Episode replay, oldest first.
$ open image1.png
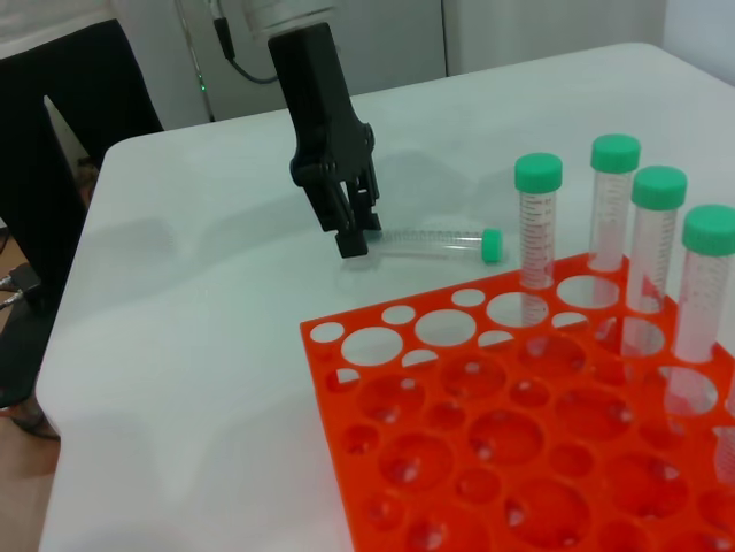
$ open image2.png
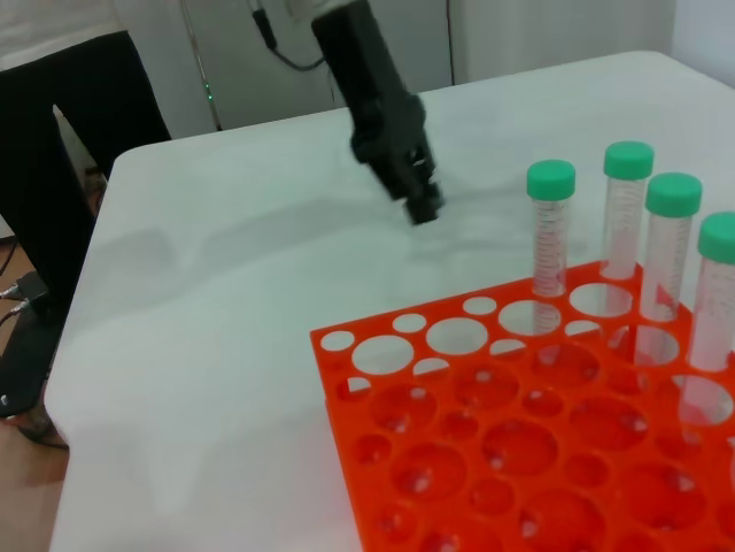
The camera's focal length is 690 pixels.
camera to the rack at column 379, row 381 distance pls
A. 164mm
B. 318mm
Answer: B. 318mm
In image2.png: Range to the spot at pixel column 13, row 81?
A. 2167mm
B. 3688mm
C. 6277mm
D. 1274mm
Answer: D. 1274mm
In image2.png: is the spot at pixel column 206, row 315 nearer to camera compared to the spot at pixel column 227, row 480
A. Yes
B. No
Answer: B. No
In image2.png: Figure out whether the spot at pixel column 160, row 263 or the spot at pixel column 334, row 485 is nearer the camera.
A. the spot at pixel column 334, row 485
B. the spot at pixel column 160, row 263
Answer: A. the spot at pixel column 334, row 485
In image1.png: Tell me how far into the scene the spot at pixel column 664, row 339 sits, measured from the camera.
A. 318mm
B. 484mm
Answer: A. 318mm
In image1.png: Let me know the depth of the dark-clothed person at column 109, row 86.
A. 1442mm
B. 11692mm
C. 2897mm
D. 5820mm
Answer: A. 1442mm
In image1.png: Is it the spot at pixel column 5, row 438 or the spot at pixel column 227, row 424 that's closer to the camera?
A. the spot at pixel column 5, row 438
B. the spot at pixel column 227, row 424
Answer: B. the spot at pixel column 227, row 424
